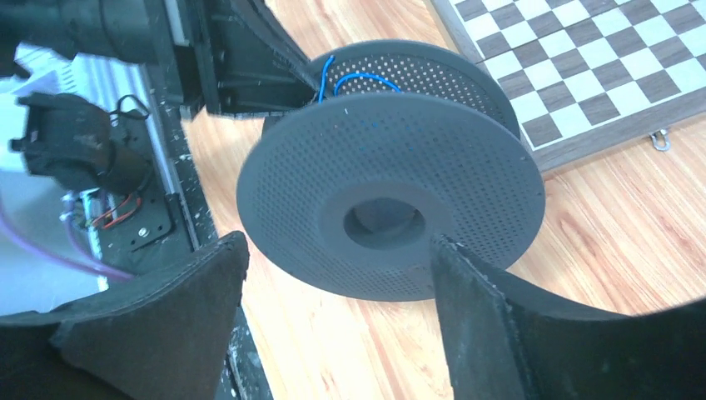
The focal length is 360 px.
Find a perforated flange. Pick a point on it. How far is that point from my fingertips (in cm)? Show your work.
Where the fingertips would meet: at (335, 241), depth ≈ 14.9 cm
Perforated flange: at (403, 147), depth ≈ 18.6 cm
Ahead = object depth - fingertip depth = 18.6 - 14.9 = 3.7 cm
Right of the fingertips ≈ 3.4 cm
Down from the fingertips ≈ -4.4 cm
Straight-line distance = sqrt(ahead^2 + right^2 + down^2) = sqrt(3.7^2 + 3.4^2 + (-4.4)^2) = 6.7 cm
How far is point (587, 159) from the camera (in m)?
0.37
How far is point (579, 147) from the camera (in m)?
0.36
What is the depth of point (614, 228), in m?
0.36
